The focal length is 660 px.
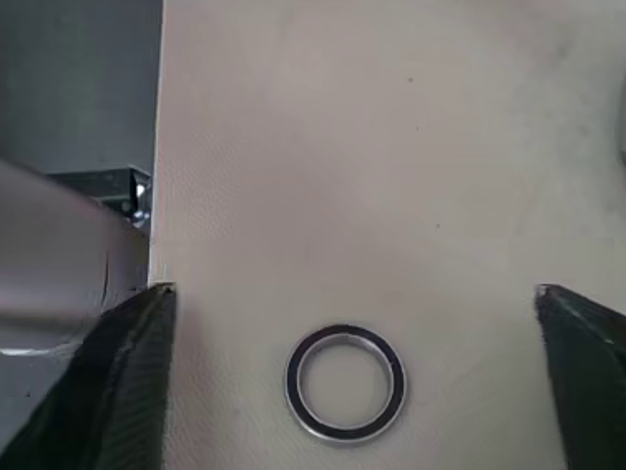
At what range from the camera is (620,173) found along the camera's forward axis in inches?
5.39

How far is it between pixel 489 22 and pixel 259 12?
5.7 cm

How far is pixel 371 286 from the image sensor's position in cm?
12.1

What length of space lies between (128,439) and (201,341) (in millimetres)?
35

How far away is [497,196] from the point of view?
13.3cm

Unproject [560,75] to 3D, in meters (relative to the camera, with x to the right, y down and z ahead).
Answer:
(0.057, -0.037, 0.152)

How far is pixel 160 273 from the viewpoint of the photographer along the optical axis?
120mm

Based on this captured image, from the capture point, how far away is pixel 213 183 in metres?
0.133

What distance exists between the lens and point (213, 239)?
4.93 inches

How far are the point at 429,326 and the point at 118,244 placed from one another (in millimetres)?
305

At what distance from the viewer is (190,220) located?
12.8cm

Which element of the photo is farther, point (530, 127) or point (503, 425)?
point (530, 127)

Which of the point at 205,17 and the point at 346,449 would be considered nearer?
the point at 346,449

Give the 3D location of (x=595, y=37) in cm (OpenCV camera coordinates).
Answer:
(6.8, -4.8, 15.8)

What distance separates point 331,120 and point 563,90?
0.054 meters

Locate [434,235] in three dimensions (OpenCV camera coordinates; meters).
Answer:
(0.023, 0.000, 0.128)

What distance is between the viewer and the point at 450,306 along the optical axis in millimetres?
119

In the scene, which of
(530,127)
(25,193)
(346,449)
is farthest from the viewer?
(25,193)

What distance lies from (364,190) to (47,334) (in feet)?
0.951

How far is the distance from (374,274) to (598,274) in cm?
4.2

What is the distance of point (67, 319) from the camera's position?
0.365m

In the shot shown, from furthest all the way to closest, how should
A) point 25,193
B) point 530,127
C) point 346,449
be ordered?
point 25,193
point 530,127
point 346,449

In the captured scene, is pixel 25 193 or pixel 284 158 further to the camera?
pixel 25 193
